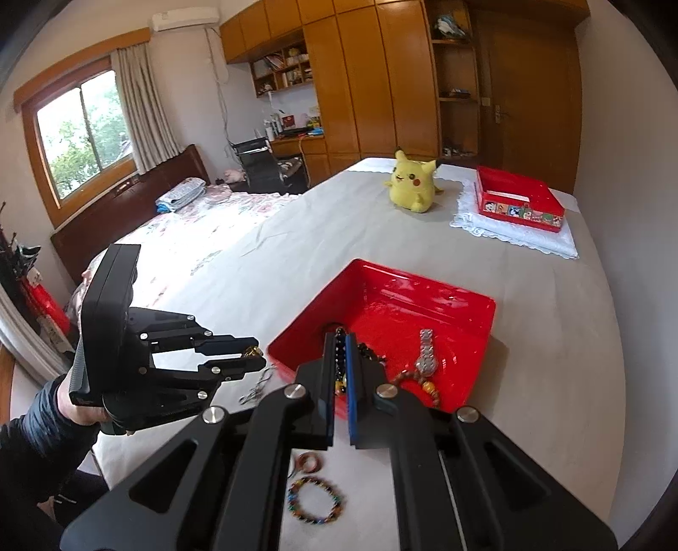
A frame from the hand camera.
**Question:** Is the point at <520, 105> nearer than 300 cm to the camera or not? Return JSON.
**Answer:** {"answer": true}

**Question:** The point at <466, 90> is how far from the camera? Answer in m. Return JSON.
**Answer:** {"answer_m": 1.481}

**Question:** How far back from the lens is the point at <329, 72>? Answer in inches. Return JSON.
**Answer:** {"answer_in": 69.0}

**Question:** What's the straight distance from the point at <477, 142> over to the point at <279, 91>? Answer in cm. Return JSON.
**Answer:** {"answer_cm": 241.5}

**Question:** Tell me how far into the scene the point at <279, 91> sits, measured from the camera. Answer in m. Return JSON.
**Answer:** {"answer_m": 2.593}

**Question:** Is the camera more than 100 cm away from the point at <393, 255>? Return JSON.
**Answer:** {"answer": false}

